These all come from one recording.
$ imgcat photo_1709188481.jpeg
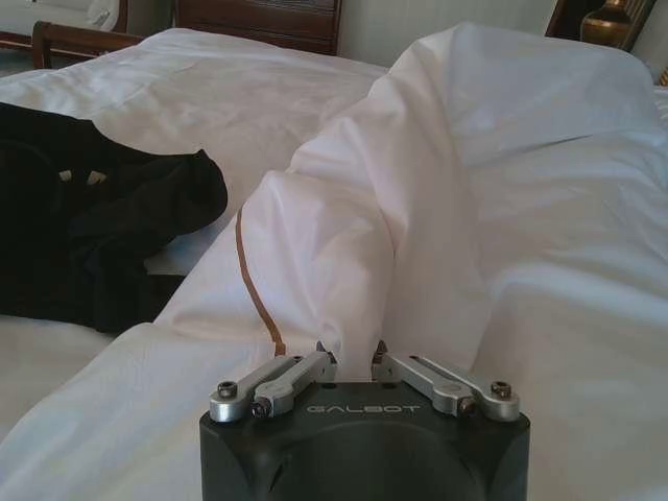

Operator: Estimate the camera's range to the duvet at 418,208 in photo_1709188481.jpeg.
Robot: 25.6cm
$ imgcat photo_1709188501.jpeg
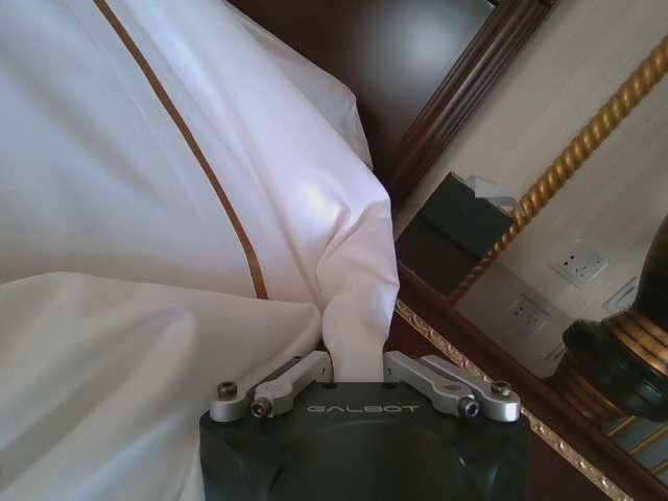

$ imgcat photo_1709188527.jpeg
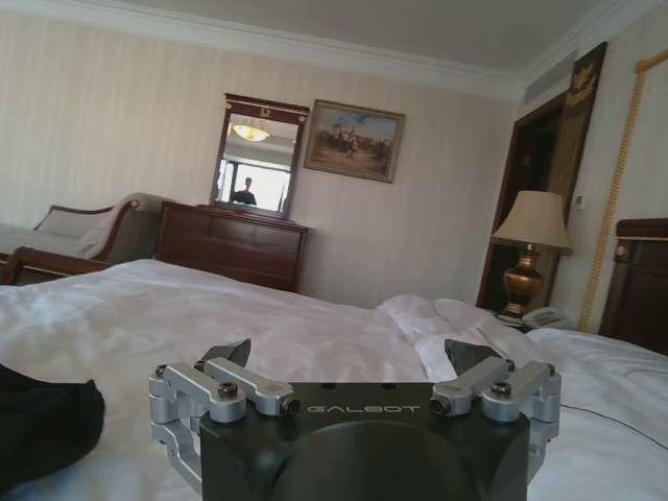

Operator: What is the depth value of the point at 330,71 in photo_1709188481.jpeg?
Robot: 127.1cm
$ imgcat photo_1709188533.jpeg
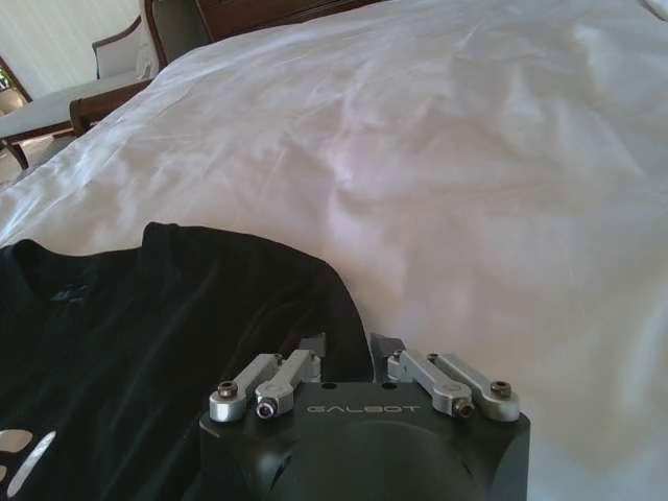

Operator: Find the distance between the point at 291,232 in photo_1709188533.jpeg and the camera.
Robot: 36.8cm
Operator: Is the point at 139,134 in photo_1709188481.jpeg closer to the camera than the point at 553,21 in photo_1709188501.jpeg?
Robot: yep
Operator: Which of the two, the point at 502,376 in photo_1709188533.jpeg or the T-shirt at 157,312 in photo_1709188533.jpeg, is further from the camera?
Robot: the T-shirt at 157,312 in photo_1709188533.jpeg
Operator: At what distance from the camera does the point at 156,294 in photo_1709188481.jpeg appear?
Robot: 38.7cm
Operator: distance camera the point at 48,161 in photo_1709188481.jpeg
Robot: 41.5cm
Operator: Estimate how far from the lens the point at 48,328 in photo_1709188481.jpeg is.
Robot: 33.9cm
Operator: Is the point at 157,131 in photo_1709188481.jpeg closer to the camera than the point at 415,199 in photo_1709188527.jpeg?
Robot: yep
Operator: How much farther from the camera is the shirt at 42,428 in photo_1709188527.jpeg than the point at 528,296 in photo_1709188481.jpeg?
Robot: 12.4cm
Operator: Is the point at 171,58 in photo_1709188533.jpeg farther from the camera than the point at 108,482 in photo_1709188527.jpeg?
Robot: yep
